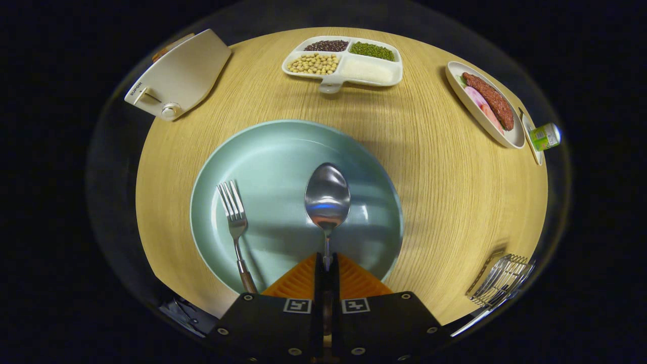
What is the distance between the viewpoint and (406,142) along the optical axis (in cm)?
15.5

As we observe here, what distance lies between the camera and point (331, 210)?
0.451 ft

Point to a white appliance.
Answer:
(177,75)

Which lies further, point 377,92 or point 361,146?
point 377,92

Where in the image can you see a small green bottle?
(546, 137)

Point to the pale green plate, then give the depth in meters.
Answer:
[272, 147], 0.149 meters

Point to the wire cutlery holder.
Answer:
(500, 280)

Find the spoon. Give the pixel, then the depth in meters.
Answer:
[327,198], 0.137 meters

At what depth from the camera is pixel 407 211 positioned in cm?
15.3

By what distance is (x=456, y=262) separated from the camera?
141mm

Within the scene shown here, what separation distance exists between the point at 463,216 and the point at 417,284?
0.11 metres

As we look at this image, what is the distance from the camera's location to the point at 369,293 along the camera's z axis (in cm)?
7.7

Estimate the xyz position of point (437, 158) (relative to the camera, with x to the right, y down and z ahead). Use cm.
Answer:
(12.1, -3.7, 15.1)

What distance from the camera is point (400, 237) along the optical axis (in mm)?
119

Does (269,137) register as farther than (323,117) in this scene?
No

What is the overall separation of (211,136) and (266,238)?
0.584 feet

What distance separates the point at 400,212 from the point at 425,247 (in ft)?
0.26

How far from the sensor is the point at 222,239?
15.1 cm

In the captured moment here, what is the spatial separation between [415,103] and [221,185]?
0.813ft

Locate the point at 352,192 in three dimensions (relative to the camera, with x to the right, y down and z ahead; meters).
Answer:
(0.022, 0.004, 0.145)

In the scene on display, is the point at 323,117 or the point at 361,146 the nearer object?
the point at 361,146

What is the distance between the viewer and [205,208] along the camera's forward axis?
0.14 m

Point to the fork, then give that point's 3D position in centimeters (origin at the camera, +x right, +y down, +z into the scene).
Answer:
(235, 222), at (-9.6, 4.0, 15.0)
